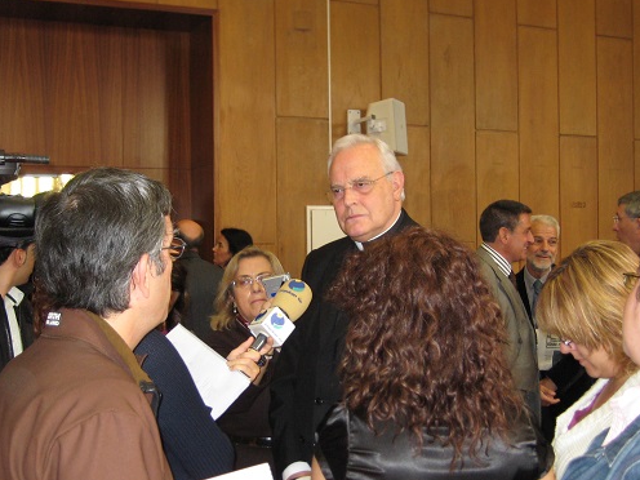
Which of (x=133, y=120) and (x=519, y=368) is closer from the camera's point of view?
(x=519, y=368)

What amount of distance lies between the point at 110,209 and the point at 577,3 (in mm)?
6215

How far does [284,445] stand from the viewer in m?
2.23

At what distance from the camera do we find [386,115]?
566 centimetres

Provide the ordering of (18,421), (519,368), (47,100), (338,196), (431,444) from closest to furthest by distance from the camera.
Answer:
(18,421), (431,444), (338,196), (519,368), (47,100)

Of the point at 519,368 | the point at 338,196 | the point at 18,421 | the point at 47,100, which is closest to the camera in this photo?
the point at 18,421

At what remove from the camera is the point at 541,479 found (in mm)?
1444

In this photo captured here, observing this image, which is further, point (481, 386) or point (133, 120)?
point (133, 120)

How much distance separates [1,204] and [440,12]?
194 inches

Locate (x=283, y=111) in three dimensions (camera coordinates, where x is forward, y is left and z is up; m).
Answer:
(5.63, 0.27, 0.95)

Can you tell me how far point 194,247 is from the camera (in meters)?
4.82

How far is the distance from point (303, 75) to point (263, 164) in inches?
29.5

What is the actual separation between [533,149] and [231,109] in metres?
2.63

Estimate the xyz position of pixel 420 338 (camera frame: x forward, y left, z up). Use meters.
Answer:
(1.37, -0.18, -0.18)

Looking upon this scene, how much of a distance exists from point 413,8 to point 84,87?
2630 millimetres

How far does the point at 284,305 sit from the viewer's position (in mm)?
2045

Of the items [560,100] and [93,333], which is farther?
[560,100]

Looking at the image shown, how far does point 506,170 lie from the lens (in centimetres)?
633

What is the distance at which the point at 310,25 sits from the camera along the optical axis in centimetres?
572

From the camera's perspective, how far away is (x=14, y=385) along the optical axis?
119 cm

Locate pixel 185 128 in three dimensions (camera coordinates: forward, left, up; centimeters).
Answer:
(585, 105, 87)

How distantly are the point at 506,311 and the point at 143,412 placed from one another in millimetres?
2412

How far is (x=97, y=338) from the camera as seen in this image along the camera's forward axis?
1250 millimetres
